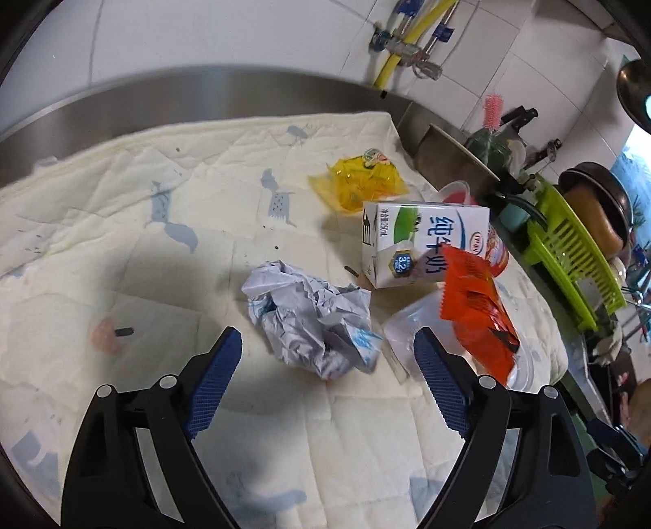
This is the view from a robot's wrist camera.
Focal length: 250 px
Tell me the distance from the viewpoint to the point at column 442, row 121. Answer in cm. Answer in a sentence.
The point at column 442, row 121 lies at roughly 49.5 centimetres from the camera.

How far away does the point at column 383, row 57 sit from the point where this was shot, in cm? Answer in a sentence.
The point at column 383, row 57 lies at roughly 32.6 centimetres from the camera.

For the point at column 312, row 86 and the point at column 173, row 131, how much farther from the camera is the first, in cm? Answer in a sentence.
The distance from the camera to the point at column 312, row 86 exceeds that to the point at column 173, row 131 by 9.7 centimetres.

How far into the scene is the point at column 433, row 337, counting from the camera, in cm? Answer in a sentence.
Along the camera's viewing axis, the point at column 433, row 337 is 9.9 centimetres out.

